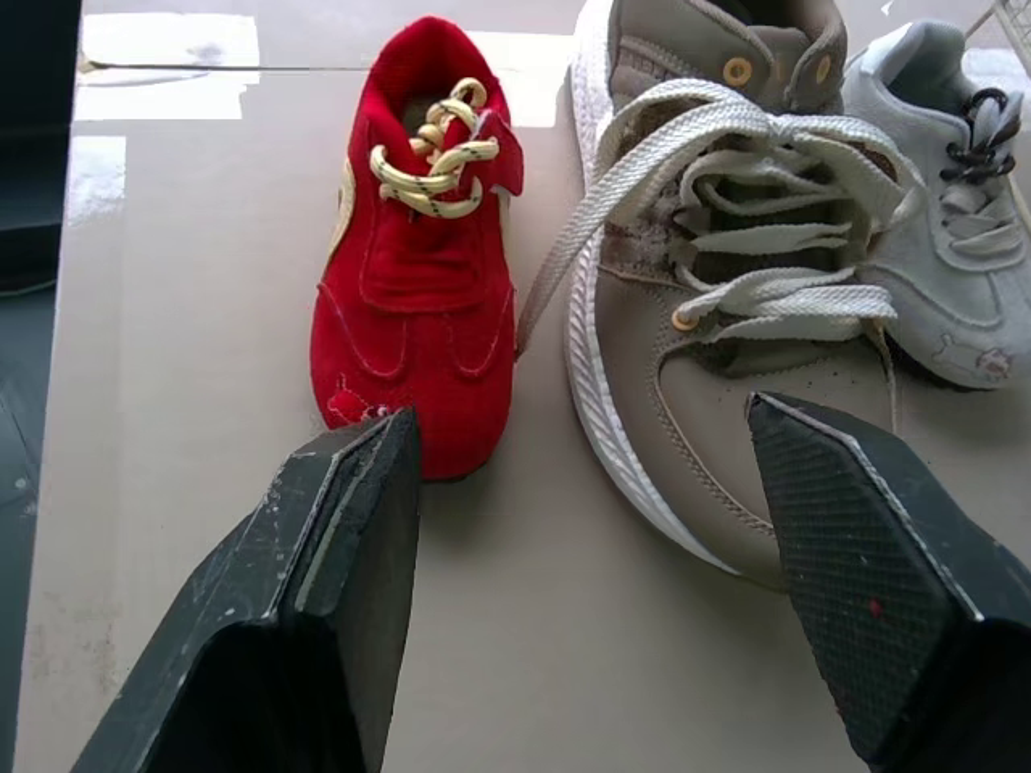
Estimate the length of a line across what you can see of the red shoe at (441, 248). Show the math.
Actual size: about 5.9 cm
Edge pixels: (336, 240), (505, 253)
Size in pixels = sqrt((505 - 336)^2 + (253 - 240)^2) = 169 px
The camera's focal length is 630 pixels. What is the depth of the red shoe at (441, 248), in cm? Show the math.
Depth = focal length * actual size / size in pixels = 630 * 5.9 / 169 = 22.0 cm
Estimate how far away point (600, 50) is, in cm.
22.9
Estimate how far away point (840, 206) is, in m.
0.211
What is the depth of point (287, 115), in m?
0.265
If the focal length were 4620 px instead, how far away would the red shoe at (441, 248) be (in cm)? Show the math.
Depth = focal length * actual size / size in pixels = 4620 * 5.9 / 169 = 161.3 cm
